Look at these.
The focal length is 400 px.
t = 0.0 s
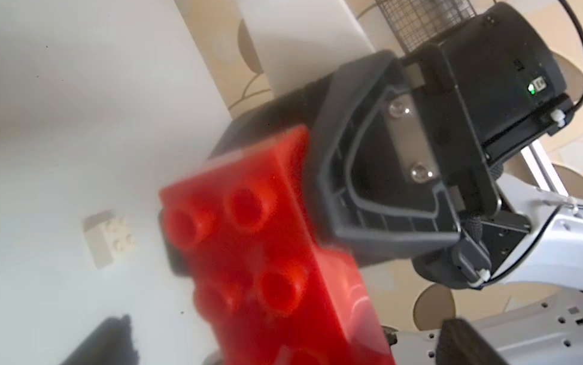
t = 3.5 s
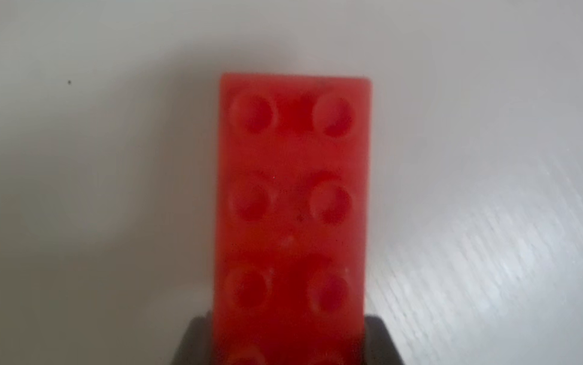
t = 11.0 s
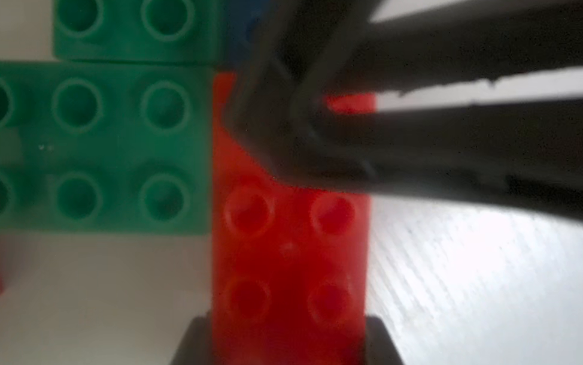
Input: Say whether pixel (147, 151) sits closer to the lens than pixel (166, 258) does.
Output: yes
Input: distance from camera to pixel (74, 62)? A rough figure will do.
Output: 8 centimeters
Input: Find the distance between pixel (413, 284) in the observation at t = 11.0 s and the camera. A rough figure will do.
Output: 12 centimeters
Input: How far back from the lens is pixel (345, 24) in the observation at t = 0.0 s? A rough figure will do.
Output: 16 centimeters
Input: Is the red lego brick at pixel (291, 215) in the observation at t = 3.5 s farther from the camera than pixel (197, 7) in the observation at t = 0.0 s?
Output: no
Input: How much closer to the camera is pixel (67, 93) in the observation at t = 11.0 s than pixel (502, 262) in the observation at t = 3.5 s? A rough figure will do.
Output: 6 centimeters
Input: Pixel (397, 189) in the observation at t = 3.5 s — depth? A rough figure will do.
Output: 14 centimeters
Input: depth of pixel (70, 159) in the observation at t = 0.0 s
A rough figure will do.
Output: 35 centimeters
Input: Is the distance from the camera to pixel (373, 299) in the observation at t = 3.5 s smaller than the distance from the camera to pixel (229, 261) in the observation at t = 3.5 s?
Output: no
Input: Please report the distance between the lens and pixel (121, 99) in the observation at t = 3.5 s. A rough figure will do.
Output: 14 centimeters
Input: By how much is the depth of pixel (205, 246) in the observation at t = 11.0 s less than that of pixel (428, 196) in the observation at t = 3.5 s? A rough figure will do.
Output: 2 centimeters
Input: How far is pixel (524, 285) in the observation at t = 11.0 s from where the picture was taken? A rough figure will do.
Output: 13 centimeters
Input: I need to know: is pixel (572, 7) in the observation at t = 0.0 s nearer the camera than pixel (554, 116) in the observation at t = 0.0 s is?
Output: no
